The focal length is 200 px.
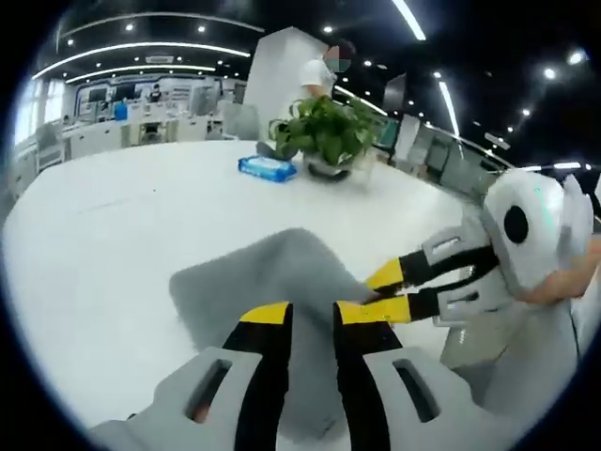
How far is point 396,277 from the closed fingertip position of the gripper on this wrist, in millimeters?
72

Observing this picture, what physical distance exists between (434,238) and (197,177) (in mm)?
551

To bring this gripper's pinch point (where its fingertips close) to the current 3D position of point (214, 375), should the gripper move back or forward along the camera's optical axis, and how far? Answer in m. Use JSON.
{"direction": "back", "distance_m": 0.078}

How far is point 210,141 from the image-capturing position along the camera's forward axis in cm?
91.9

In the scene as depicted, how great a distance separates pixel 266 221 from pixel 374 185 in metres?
0.606

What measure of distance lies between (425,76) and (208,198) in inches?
195.44

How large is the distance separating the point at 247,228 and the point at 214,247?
7.6cm

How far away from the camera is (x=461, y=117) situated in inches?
134.70

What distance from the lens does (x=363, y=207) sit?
56.7cm

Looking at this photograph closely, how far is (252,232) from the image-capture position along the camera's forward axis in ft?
1.094

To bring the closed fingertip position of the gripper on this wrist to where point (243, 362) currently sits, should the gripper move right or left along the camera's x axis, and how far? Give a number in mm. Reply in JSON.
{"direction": "left", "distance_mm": 20}

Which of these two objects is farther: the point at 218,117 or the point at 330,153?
the point at 218,117

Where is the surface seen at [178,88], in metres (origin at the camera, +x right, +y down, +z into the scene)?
(-3.652, -3.682, 3.808)

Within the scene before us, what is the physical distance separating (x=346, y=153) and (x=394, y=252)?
37.9cm

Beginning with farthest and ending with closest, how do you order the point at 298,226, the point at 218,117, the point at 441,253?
the point at 218,117 → the point at 298,226 → the point at 441,253

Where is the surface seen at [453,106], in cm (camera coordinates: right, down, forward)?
(353.7, -275.9, 331.5)

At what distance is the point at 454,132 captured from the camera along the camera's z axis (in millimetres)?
4090

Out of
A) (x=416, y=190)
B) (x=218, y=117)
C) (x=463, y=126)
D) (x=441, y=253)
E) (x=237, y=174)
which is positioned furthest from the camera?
(x=463, y=126)

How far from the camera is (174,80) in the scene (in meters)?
3.562

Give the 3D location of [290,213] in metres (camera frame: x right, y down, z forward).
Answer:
(-0.038, -0.012, 0.425)

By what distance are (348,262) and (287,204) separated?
0.208 meters

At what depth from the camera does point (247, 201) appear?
0.426 meters

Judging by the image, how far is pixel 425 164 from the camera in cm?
495.5

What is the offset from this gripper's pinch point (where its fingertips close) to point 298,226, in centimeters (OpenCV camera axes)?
(-1.7, -3.6, 26.2)

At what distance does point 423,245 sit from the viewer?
0.143 meters

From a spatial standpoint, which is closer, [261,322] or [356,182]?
[261,322]

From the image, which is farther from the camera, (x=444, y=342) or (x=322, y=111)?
(x=322, y=111)
